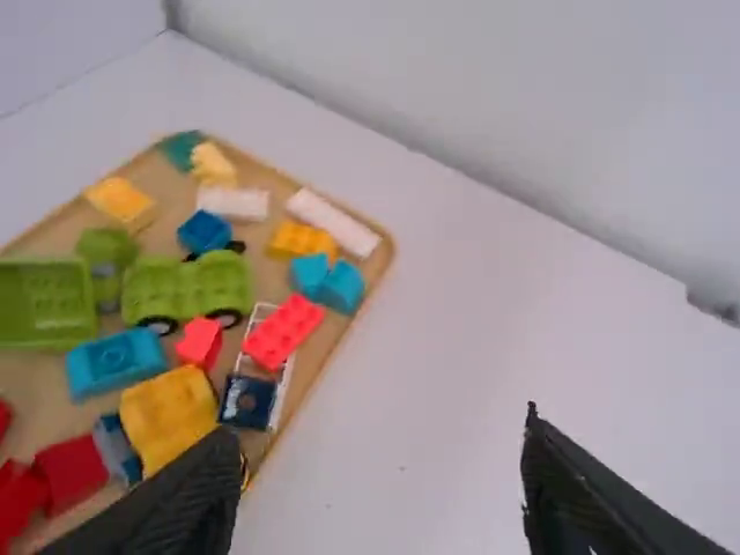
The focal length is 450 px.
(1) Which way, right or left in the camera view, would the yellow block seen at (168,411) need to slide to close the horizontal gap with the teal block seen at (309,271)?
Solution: Right.
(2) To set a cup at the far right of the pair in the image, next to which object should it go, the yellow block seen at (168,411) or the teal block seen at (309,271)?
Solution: The teal block.
